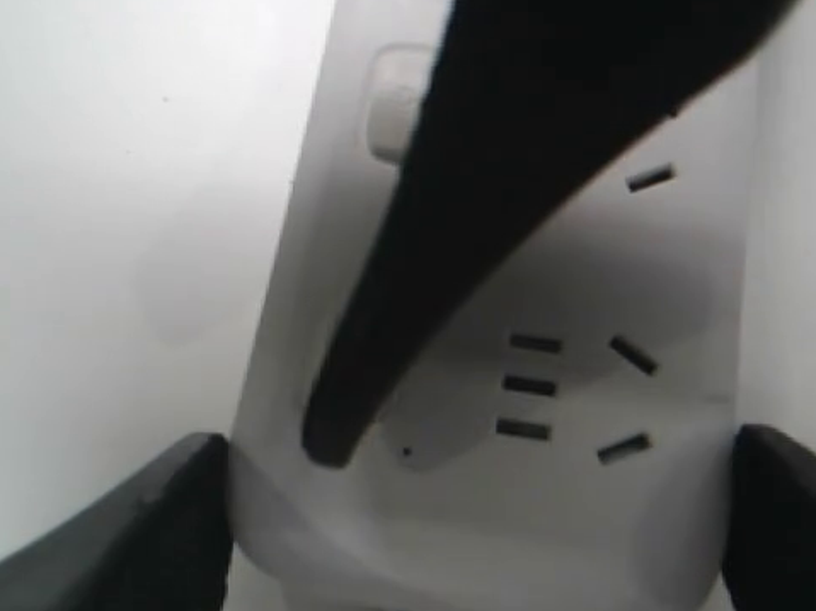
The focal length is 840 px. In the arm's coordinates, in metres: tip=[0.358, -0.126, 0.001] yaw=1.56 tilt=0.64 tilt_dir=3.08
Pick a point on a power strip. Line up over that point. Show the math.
Power strip: at (610, 509)
Where the gripper would land: (474, 527)
Error right in the picture ≈ 0.017 m
Error up in the picture ≈ 0.002 m
Picture right, in the arm's axes = (cos(yaw), sin(yaw)) = (cos(1.56), sin(1.56)) = (0.011, 1.000)
Picture up, in the arm's axes = (-sin(yaw), cos(yaw)) = (-1.000, 0.011)
Move = error right × picture right + error up × picture up = 0.017 × (0.011, 1.000) + 0.002 × (-1.000, 0.011) = (-0.002, 0.017) m
New position = tip + move = (0.358, -0.126) + (-0.002, 0.017) = (0.356, -0.109) m
Length of the move = √((-0.002)² + 0.017²) = 0.017 m
Lined up to begin with (within 0.02 m)? 0.017 < 0.02, so yes
